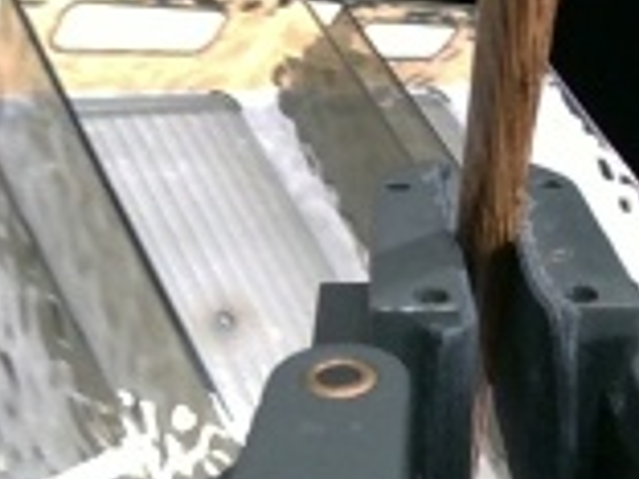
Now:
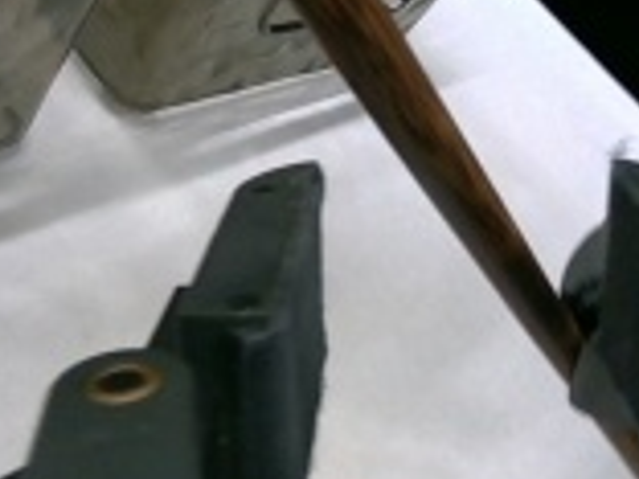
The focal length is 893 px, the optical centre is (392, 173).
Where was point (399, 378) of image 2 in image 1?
out of view
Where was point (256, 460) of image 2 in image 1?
on the gripper
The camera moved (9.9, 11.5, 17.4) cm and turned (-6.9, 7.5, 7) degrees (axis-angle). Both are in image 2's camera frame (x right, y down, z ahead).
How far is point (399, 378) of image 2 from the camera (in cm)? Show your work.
In image 1: out of view, so can't triangulate
Depth ≈ 25.8 cm
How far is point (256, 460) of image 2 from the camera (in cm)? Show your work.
In image 1: it moves with the camera, so can't triangulate
Depth ≈ 7.4 cm
